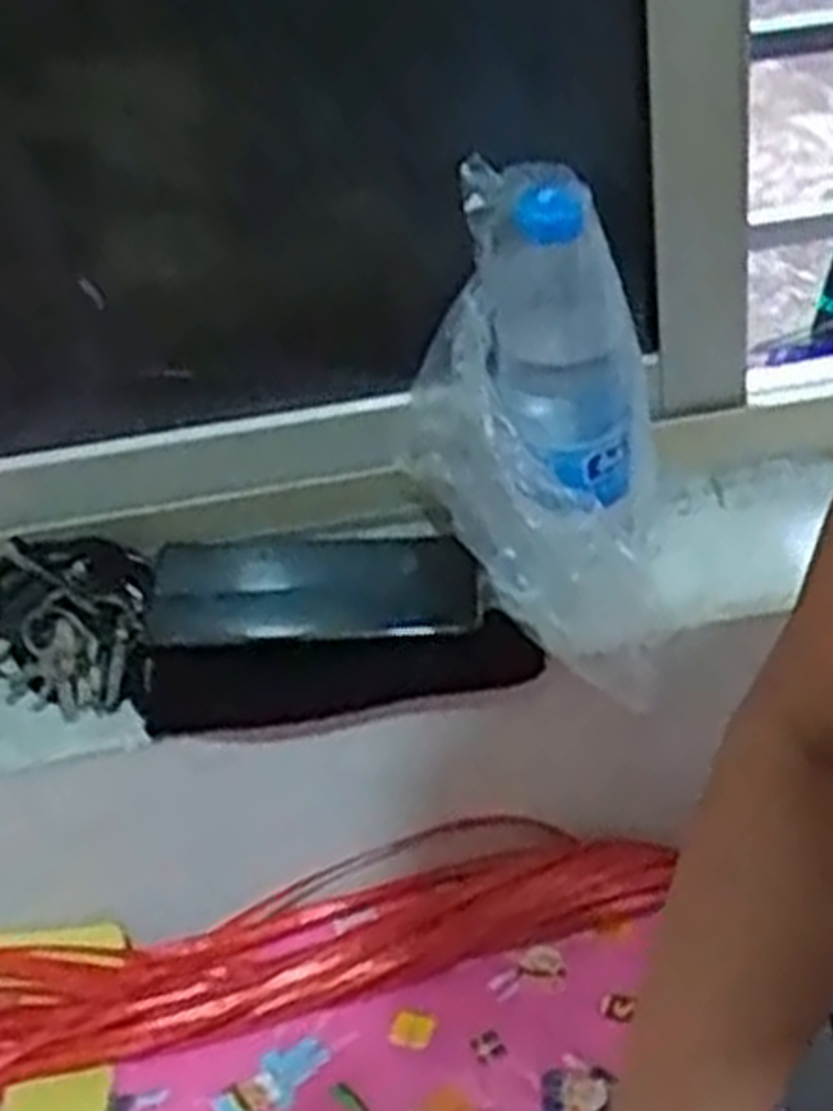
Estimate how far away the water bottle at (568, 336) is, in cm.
72.4
